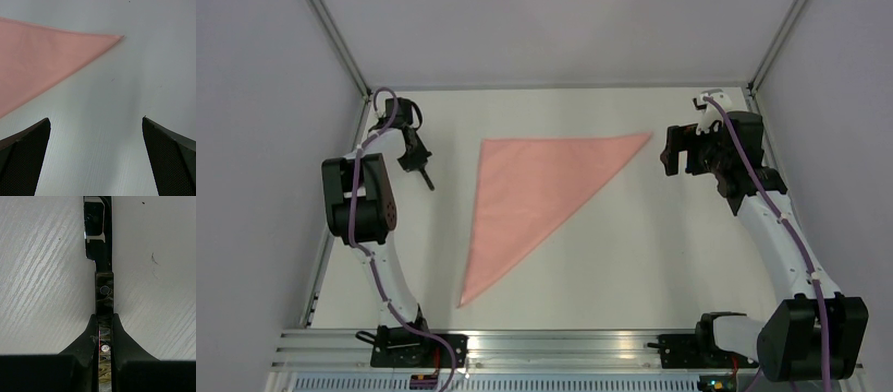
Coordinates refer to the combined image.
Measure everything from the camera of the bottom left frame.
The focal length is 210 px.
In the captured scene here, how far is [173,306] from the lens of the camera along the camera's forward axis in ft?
0.496

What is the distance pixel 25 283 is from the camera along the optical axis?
0.141 metres

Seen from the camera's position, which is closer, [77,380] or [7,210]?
[77,380]

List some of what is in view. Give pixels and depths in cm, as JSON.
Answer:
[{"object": "utensil", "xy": [100, 242], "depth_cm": 12.8}]

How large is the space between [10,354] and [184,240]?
0.154 metres

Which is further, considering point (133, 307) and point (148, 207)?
point (133, 307)

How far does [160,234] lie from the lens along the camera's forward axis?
0.132 m

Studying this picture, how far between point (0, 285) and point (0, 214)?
4.6cm

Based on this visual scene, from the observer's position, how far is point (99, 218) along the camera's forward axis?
122 millimetres

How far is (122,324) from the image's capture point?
0.508 ft

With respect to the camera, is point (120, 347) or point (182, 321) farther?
point (182, 321)

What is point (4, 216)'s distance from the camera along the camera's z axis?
126 mm

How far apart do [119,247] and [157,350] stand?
0.090 metres

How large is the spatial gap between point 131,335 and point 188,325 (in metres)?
0.046

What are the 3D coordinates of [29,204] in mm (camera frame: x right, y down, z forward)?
(-41, -55, 124)

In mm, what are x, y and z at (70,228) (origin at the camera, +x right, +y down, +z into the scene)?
(-17, -42, 129)

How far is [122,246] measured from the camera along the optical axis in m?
0.134

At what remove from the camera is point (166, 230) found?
0.131 m
